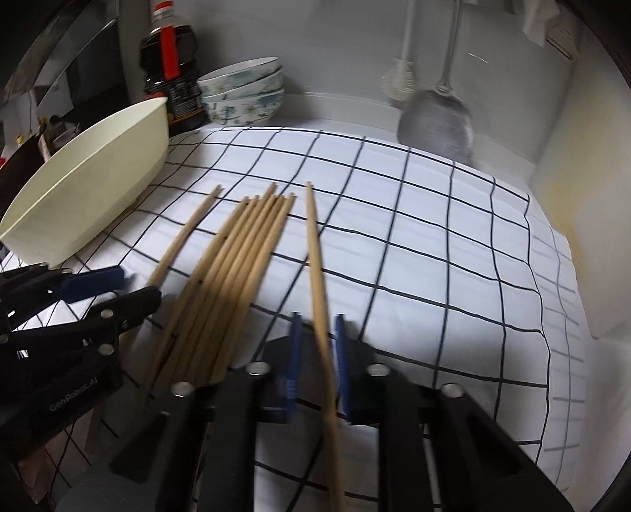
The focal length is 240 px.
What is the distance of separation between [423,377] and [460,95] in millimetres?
354

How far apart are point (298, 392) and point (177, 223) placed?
0.160 meters

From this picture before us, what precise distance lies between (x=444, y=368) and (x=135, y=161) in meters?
0.291

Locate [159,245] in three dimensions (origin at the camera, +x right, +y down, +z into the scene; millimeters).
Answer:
(-123, -18, 162)

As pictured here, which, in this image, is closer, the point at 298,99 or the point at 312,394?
the point at 312,394

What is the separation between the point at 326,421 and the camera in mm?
99

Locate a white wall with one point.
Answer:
(583, 196)

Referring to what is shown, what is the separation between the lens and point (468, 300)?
0.451 feet

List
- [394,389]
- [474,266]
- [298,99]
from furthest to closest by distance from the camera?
1. [298,99]
2. [474,266]
3. [394,389]

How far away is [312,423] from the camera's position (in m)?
0.099

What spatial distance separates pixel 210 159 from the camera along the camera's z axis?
0.231m

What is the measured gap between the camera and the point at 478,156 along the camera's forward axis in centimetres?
28.1

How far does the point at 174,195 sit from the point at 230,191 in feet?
0.202

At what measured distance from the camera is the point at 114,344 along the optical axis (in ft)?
0.254

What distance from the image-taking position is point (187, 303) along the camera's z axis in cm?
13.1

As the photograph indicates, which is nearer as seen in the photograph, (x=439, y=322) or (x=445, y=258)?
(x=439, y=322)

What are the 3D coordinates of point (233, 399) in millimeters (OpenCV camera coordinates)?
(-25, 40, 63)

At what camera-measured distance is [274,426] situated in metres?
0.097
